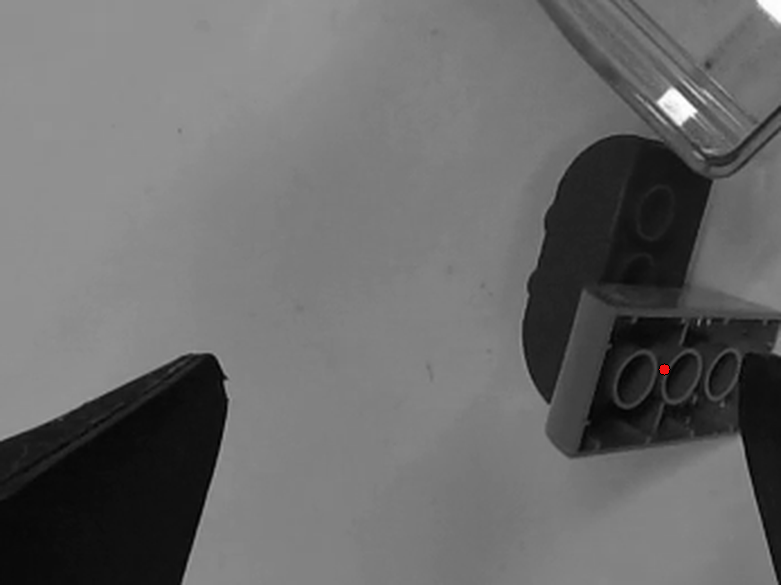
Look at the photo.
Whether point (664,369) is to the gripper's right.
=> Yes.
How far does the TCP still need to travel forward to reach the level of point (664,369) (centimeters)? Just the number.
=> 1.8
